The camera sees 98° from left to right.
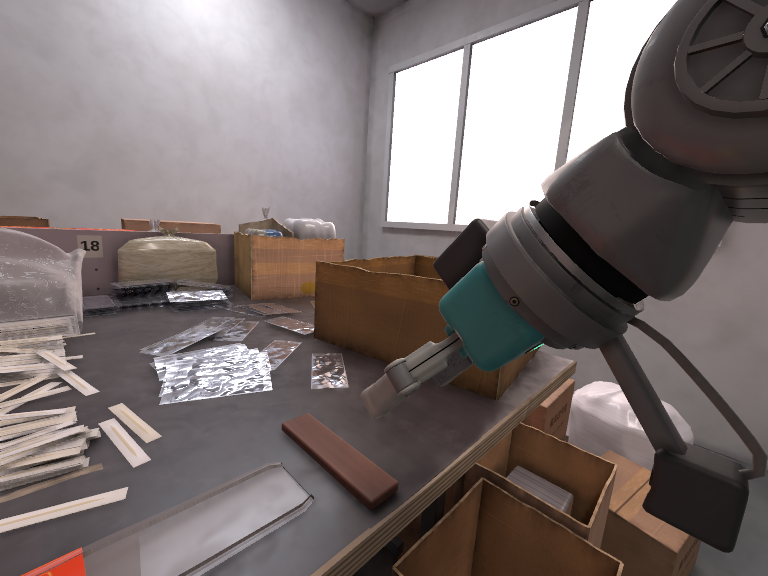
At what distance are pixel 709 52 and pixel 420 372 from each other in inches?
5.70

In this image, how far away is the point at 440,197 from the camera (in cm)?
252.5

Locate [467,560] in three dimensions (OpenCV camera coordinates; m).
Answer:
(0.193, 0.631, 0.770)

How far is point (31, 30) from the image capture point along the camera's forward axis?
153.5cm

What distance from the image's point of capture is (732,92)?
0.082 m

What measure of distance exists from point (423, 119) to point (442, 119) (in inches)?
7.18

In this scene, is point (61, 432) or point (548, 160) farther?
point (548, 160)

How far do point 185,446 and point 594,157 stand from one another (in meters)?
0.349

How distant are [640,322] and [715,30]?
0.090 meters

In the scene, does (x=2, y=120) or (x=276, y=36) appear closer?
(x=2, y=120)

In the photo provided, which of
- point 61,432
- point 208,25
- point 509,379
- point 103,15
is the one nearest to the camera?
point 61,432

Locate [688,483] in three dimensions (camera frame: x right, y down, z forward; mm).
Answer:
(102, 65, 111)

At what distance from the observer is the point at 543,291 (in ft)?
0.399

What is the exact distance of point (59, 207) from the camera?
1.697 m

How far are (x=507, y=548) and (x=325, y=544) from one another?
0.730m

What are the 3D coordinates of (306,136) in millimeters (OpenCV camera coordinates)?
(-606, -1184, 2601)

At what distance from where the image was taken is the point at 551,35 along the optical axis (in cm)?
191.1

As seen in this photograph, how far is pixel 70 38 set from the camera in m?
1.626

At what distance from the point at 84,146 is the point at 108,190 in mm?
226

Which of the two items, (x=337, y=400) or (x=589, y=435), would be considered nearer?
(x=337, y=400)

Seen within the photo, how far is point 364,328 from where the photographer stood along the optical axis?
50.8 centimetres

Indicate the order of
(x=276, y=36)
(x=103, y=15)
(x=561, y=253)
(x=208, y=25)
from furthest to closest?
(x=276, y=36) > (x=208, y=25) > (x=103, y=15) > (x=561, y=253)

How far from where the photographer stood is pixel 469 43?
222.8 cm
